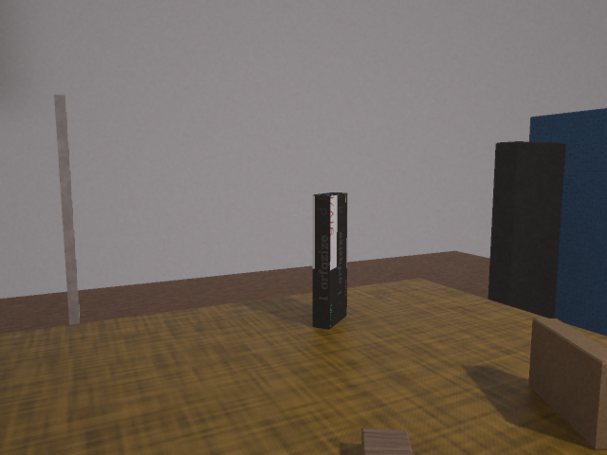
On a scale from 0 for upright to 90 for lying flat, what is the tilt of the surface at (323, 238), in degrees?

about 0°

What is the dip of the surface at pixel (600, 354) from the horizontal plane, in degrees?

about 1°

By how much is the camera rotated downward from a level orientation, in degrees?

about 7°

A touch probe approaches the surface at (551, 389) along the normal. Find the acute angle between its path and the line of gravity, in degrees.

about 90°

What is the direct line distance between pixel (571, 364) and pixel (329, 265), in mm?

about 174 mm

